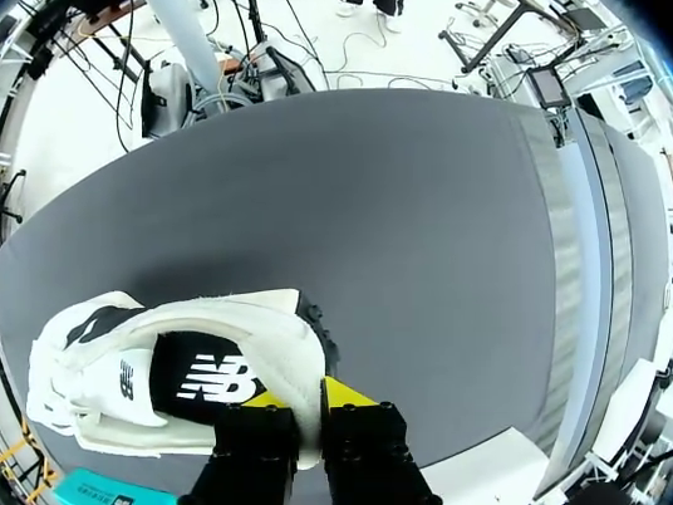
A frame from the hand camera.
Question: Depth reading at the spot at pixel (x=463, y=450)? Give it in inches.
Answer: Approximately 14.7 inches

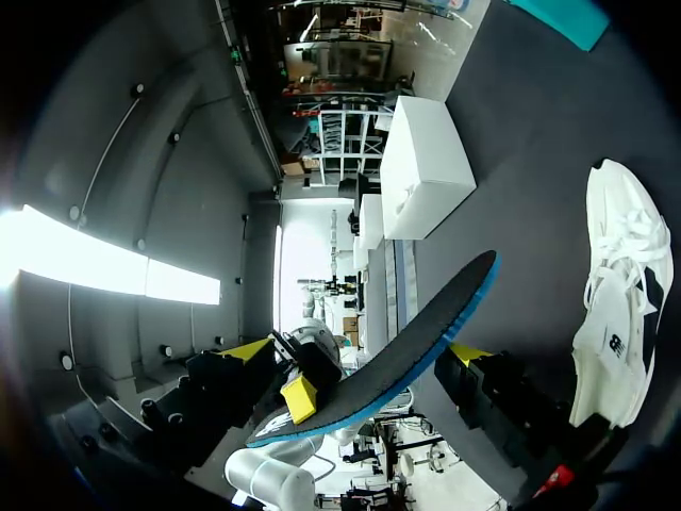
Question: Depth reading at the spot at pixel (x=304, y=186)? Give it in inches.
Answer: Approximately 196.6 inches

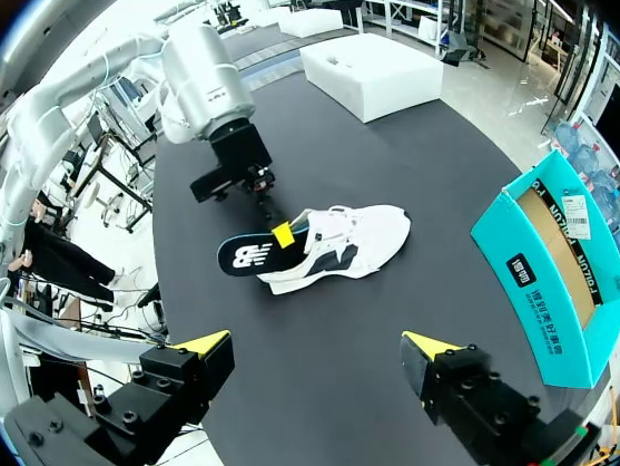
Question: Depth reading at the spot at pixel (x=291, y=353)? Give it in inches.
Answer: Approximately 14.7 inches

